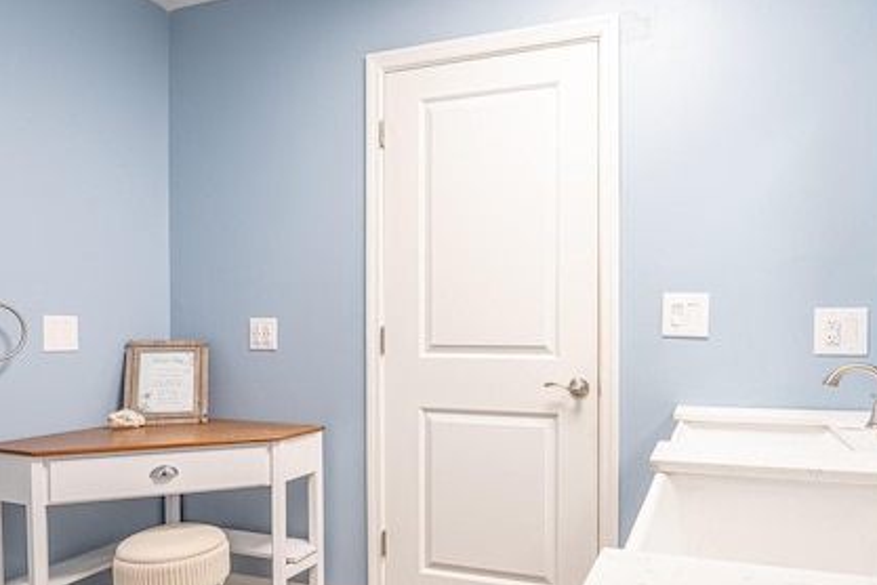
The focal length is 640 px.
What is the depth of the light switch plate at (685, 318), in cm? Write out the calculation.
Endpoints: (661, 315), (709, 315)
Physical span: about 14.8 cm
Span in the image = 709 - 661 = 48 px
Depth = focal length * physical span / span in the image = 640 * 14.8 / 48 = 197.3 cm
